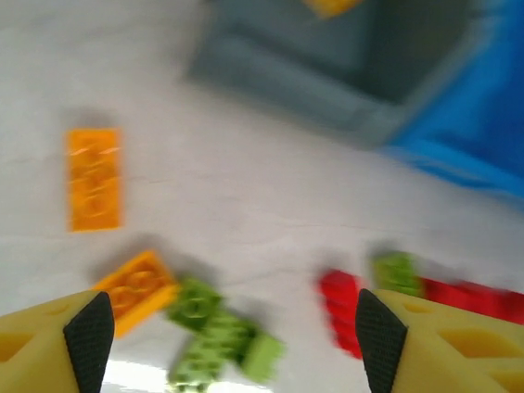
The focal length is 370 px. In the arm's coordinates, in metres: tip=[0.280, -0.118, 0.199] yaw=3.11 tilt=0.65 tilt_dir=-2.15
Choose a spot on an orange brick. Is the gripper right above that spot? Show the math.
Orange brick: at (95, 179)
Where the gripper would land: (140, 242)
Gap right in the image ≈ -0.031 m
Gap up in the image ≈ 0.043 m
Image right, in the arm's axes = (cos(yaw), sin(yaw)) = (cos(3.11), sin(3.11)) = (-1.000, 0.032)
Image up, in the arm's axes = (-sin(yaw), cos(yaw)) = (-0.032, -1.000)
Move = gap right · image right + gap up · image up = -0.031 · (-1.000, 0.032) + 0.043 · (-0.032, -1.000) = (0.030, -0.044) m
New position = tip + move = (0.280, -0.118) + (0.030, -0.044) = (0.310, -0.162) m
Distance to move = √(0.030² + (-0.044)²) = 0.053 m
Lined up (within 0.02 m)? 0.053 ≥ 0.02, so no
